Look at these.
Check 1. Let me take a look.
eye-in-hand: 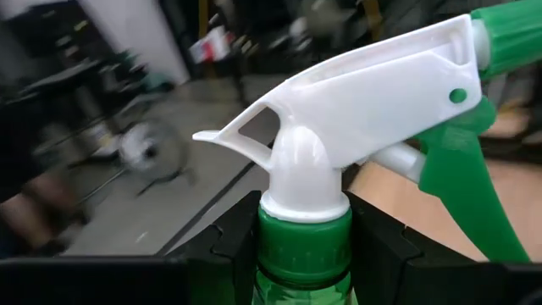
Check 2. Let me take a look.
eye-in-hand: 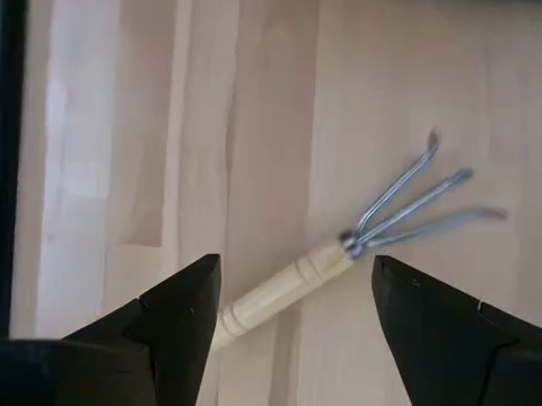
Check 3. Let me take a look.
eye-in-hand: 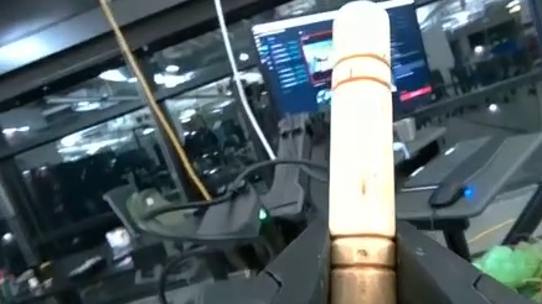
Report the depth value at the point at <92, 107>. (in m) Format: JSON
{"estimate_m": 3.66}

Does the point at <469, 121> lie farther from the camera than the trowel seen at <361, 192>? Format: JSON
{"estimate": true}

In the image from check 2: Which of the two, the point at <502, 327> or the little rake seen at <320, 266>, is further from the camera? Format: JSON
{"estimate": "little rake seen at <320, 266>"}

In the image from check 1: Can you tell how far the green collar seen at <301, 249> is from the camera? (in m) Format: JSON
{"estimate_m": 0.08}

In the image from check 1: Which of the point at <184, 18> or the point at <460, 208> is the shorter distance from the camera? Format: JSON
{"estimate": "point at <460, 208>"}

